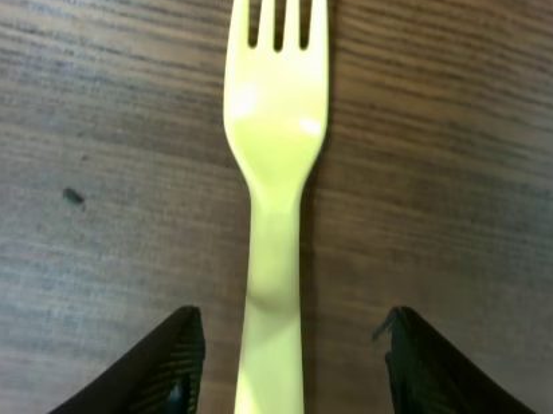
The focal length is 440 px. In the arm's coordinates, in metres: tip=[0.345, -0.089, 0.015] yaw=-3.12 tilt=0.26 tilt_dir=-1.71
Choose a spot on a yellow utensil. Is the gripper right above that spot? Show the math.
Yellow utensil: at (277, 79)
Going straight down, the gripper lands at: (293, 286)
Error right in the picture ≈ -0.004 m
Error up in the picture ≈ 0.054 m
Picture right, in the arm's axes = (cos(yaw), sin(yaw)) = (cos(-3.12), sin(-3.12)) = (-1.000, -0.022)
Picture up, in the arm's axes = (-sin(yaw), cos(yaw)) = (0.022, -1.000)
Move = error right × picture right + error up × picture up = -0.004 × (-1.000, -0.022) + 0.054 × (0.022, -1.000) = (0.005, -0.054) m
New position = tip + move = (0.345, -0.089) + (0.005, -0.054) = (0.350, -0.143) m
Distance to move = √(0.005² + (-0.054)²) = 0.054 m
Lined up (within 0.02 m)? 0.054 ≥ 0.02, so no
